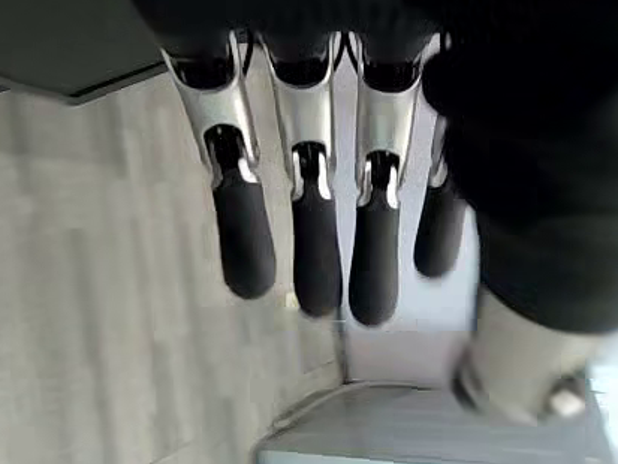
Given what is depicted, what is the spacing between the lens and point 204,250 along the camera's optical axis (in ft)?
3.475

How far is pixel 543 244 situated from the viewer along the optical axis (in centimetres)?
10.5

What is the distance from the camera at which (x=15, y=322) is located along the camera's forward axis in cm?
75.6

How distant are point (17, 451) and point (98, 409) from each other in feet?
0.416

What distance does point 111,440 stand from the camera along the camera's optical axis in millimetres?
854

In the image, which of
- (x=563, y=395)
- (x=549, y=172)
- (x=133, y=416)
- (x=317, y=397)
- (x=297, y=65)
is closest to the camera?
(x=549, y=172)

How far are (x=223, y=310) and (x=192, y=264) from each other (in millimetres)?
135

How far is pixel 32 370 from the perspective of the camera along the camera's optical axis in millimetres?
766

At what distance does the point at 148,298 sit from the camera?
93.9 centimetres

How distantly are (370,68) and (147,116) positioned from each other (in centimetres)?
96.5

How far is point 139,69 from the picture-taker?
0.563 meters

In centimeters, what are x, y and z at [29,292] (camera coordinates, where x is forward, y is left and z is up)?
(77.4, 42.9, -9.5)

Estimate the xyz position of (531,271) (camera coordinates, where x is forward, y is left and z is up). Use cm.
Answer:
(11.4, -5.6, -1.0)

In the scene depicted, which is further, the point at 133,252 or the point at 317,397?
the point at 317,397

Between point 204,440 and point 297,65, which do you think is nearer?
point 297,65

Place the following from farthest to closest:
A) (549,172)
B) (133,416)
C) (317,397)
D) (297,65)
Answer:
(317,397) → (133,416) → (297,65) → (549,172)

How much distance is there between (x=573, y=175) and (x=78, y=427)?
91.8 cm

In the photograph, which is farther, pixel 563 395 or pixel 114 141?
pixel 114 141

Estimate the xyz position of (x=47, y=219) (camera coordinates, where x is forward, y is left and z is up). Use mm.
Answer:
(807, 419, 20)

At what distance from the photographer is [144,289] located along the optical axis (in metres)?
0.932

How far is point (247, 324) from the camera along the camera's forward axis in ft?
3.745

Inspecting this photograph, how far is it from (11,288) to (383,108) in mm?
796
